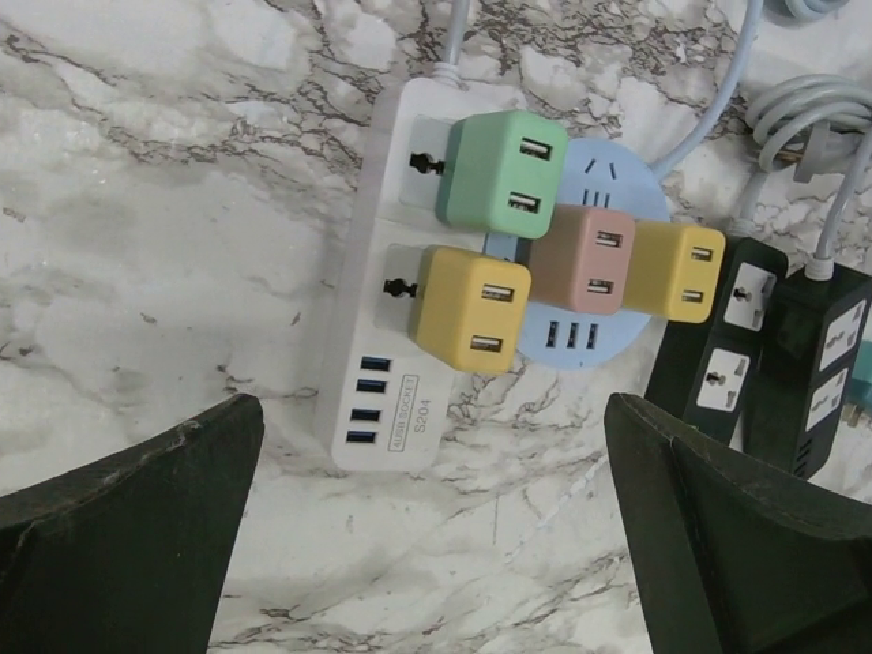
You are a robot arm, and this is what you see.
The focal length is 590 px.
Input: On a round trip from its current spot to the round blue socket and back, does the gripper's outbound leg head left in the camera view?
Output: no
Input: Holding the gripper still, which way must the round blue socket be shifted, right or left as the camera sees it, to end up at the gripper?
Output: left
